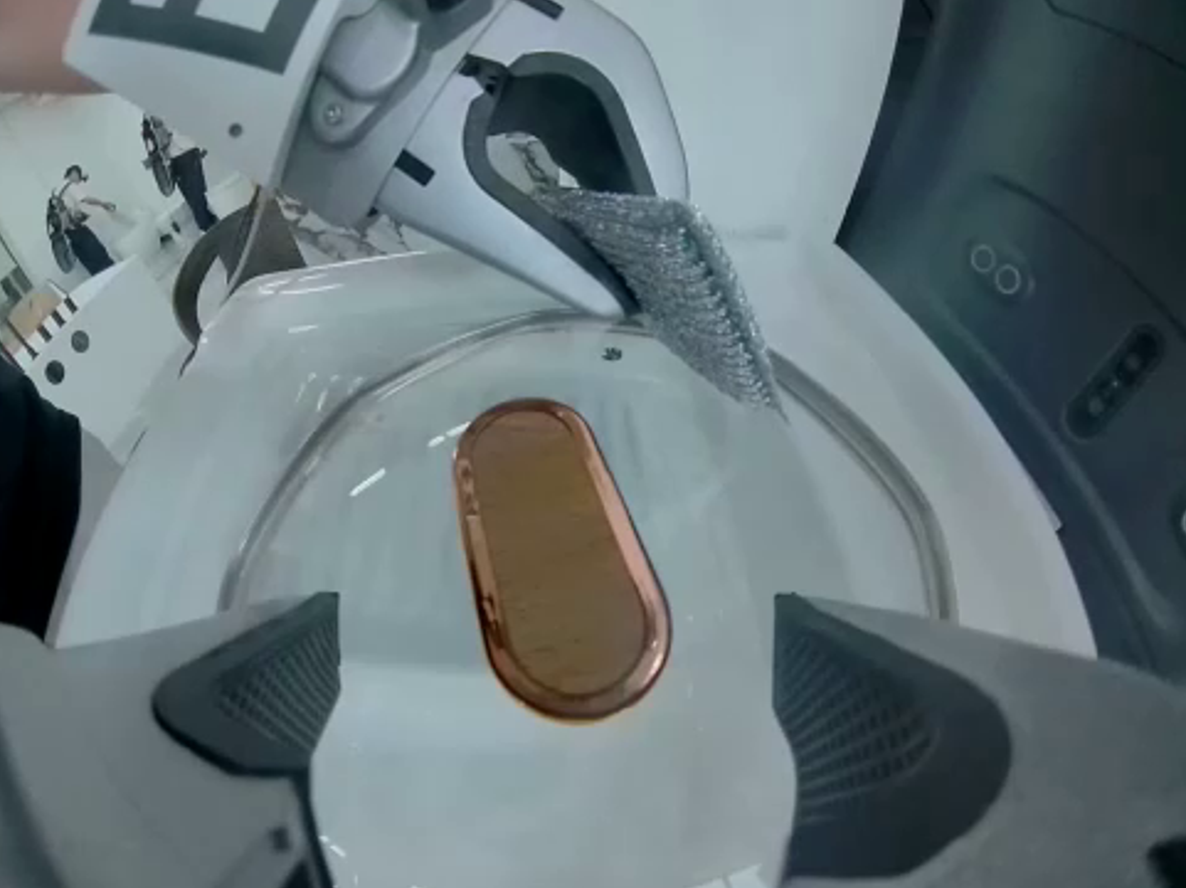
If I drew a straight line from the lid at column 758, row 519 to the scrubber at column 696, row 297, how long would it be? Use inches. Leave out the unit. 4.2
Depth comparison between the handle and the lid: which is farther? lid
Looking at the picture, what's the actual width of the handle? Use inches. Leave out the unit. 1.4
